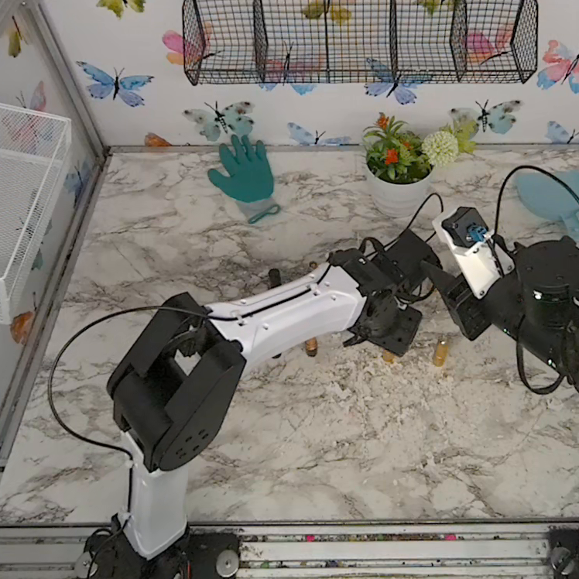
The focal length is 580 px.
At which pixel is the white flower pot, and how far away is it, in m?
(400, 200), 1.074 m
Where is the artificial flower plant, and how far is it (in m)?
(394, 152), 1.000 m
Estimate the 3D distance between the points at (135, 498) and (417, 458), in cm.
41.8
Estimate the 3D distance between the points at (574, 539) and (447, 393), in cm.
24.7
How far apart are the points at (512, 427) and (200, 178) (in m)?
0.742
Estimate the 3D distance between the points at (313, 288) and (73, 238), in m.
0.748
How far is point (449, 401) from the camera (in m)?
0.899
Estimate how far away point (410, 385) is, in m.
0.913
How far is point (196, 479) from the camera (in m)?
0.824
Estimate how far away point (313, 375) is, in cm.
92.3
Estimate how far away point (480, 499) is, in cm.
81.0
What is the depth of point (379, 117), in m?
1.019
